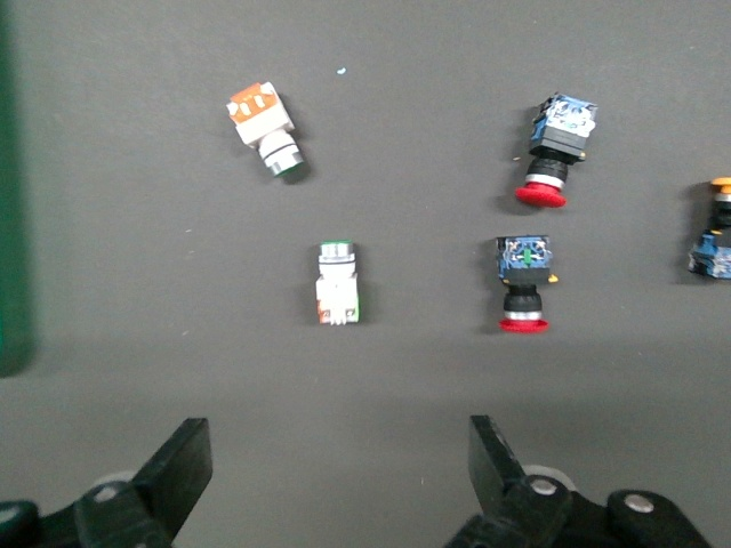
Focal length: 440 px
**Which vertical adjustment, up or down in the camera picture, aims the jaws straight at the dark switch bodies at 524,255?**
up

**how much left or right till im lined up with the dark switch bodies at 524,255
Measure in cm.**
right: 12.8

